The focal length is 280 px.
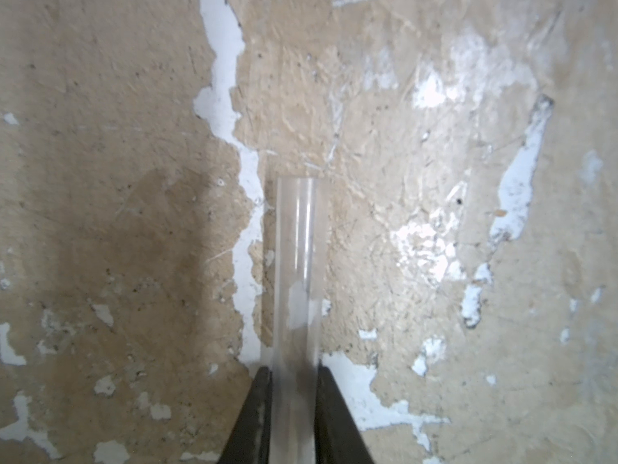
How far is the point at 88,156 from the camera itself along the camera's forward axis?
3.30 inches

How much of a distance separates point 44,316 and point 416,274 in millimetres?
129

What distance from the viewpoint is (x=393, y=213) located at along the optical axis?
0.089 m

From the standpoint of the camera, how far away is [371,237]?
0.090 meters

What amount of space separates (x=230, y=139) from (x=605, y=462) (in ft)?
0.549

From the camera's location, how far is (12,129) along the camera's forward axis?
0.082 m

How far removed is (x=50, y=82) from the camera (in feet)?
0.262

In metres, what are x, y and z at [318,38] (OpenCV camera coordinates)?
(0.003, -0.053, 0.080)

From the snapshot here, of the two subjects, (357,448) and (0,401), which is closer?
(357,448)

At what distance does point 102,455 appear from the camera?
102 mm

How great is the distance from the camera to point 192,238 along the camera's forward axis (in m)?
0.089

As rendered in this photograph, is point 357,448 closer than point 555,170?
Yes

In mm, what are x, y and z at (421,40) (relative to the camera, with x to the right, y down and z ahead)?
(32, -52, 81)

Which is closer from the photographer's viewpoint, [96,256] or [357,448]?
[357,448]

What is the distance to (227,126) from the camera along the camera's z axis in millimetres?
84

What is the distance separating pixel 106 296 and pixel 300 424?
79 mm

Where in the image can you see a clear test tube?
(295,262)

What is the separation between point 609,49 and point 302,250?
10.3 cm
